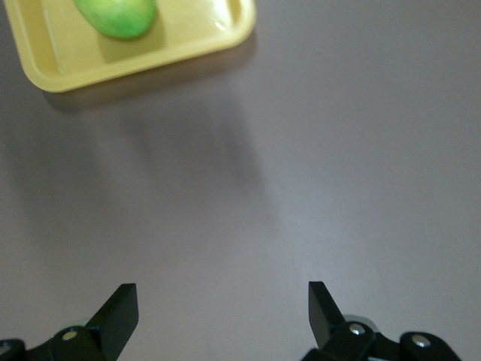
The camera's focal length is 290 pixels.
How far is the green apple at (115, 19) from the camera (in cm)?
29.0
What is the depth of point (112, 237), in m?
0.352
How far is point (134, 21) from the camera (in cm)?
29.7
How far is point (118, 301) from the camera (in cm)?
12.7
